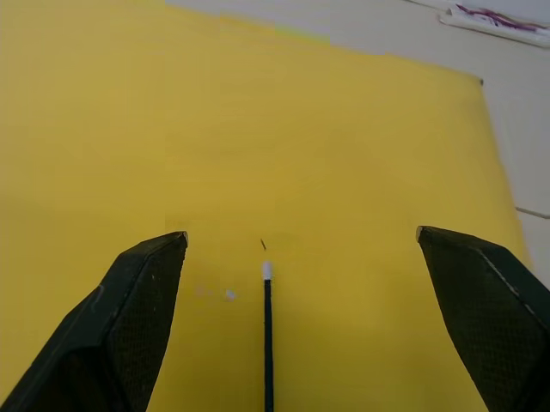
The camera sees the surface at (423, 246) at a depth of 10.1 cm.
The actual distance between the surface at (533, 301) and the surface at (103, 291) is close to 7.9 cm.
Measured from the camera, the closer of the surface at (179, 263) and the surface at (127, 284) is the surface at (127, 284).
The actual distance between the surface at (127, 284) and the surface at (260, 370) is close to 5.5 cm.
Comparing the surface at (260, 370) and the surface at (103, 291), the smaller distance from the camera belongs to the surface at (103, 291).
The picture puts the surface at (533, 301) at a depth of 6.0 cm.
